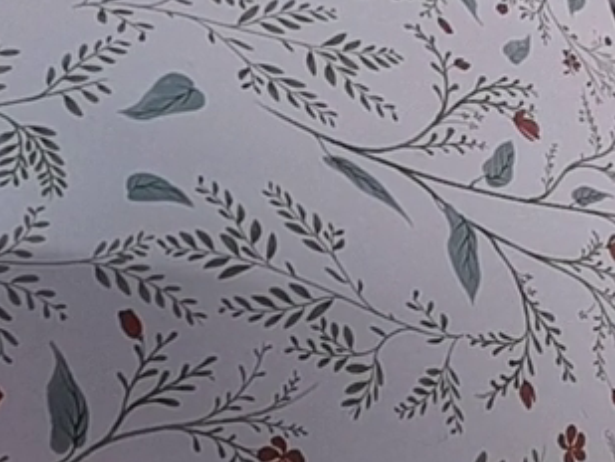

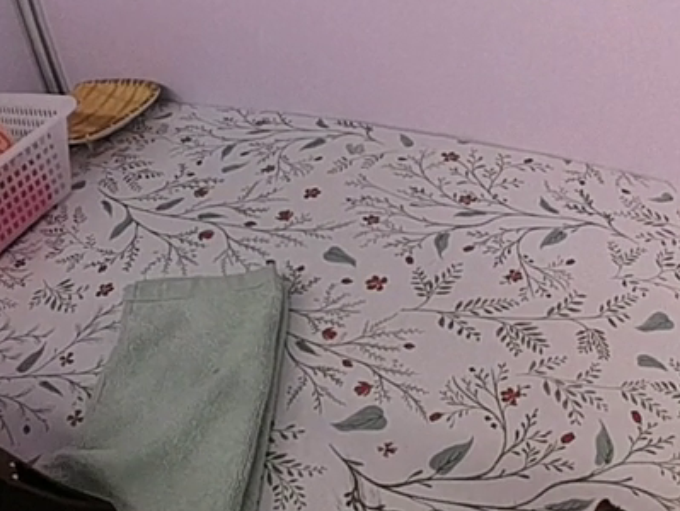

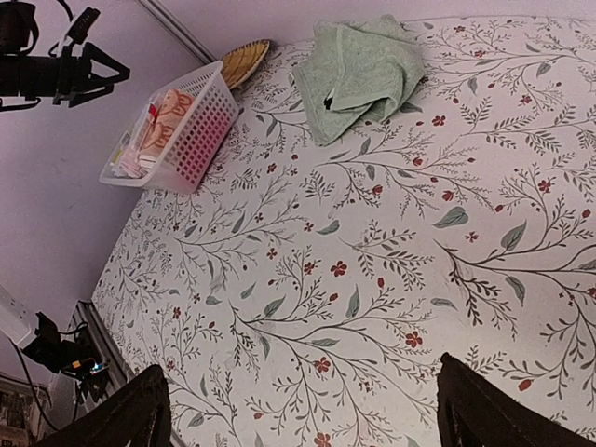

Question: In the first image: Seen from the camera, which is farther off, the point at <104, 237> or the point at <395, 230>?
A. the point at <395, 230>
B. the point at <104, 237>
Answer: A

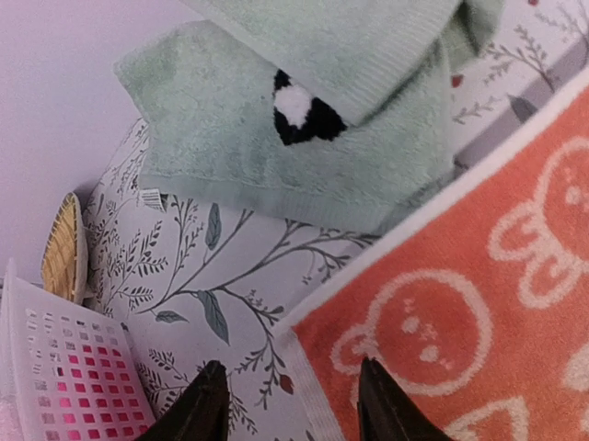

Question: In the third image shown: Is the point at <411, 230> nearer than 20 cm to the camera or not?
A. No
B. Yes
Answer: A

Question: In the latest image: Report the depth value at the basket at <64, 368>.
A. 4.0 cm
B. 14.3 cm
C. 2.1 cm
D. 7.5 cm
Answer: B

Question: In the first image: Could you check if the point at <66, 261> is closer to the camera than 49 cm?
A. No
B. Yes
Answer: B

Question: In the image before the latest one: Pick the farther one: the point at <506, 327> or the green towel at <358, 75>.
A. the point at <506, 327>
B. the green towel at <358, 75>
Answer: B

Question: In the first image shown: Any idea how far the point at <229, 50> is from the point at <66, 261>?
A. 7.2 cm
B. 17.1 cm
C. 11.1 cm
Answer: C

